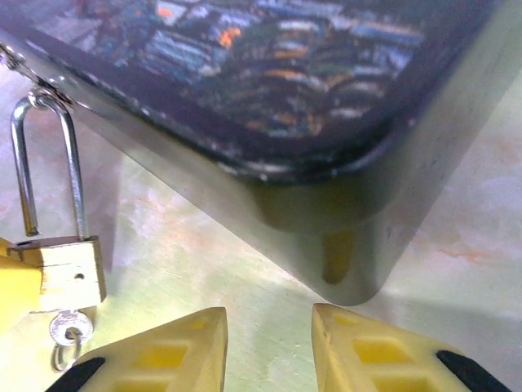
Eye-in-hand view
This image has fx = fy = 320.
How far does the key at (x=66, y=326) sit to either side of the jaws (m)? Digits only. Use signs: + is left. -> 0.081
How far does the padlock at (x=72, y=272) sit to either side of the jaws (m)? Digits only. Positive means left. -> 0.073
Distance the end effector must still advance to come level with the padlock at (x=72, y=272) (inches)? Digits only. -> 1.0
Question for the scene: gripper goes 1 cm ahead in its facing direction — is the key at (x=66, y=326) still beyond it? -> Yes.
